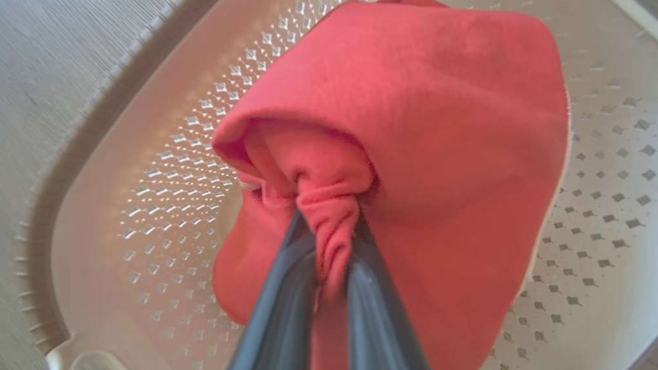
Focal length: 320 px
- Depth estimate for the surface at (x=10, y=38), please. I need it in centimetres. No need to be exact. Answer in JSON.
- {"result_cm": 34}
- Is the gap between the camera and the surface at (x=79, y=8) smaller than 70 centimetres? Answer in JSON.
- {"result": true}
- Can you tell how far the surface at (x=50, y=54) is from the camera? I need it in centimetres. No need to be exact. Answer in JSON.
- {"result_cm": 33}
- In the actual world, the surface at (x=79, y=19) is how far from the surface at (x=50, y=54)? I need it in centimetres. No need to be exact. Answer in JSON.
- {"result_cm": 5}
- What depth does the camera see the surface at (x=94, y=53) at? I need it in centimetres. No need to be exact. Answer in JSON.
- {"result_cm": 33}
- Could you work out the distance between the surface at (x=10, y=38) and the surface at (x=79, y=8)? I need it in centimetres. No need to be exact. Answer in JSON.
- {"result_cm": 10}
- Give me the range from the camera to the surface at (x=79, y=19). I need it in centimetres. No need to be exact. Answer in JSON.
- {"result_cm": 33}
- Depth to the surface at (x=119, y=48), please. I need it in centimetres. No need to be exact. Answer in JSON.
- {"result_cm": 32}
